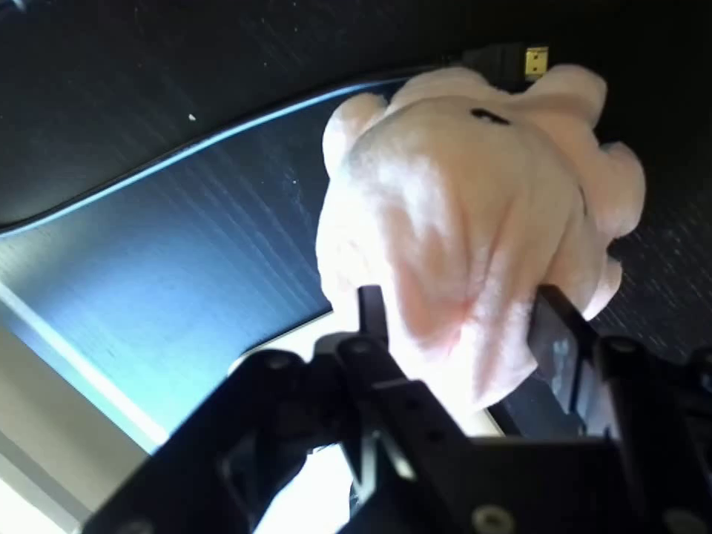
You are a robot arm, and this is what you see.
Input: I'm wondering how far the surface at (397, 206) is from the plushy at (470, 193). Round it. Use a full sentence.
Output: distance from the plushy at (470, 193) to the surface at (397, 206) is roughly 2 cm
Input: Is the plushy at (470, 193) or is the surface at (90, 258) the farther one from the camera? Use a full sentence.
Output: In terms of distance to the camera, between the plushy at (470, 193) and the surface at (90, 258) the larger belongs to the surface at (90, 258).
Input: How long would a straight line from the surface at (317, 476) to the surface at (210, 281) be? Round it. Use a full sentence.
Output: The 3D distance between the surface at (317, 476) and the surface at (210, 281) comes to 19 cm.
Input: From the camera, how far is the surface at (332, 37)? Round it. Use a full sentence.
Output: The surface at (332, 37) appears at a camera distance of 27 cm.
Input: In terms of depth, which comes first from the camera: the surface at (484, 498) or the surface at (397, 206)? Use a full sentence.
Output: Between the surface at (484, 498) and the surface at (397, 206), the one more in the foreground is the surface at (484, 498).
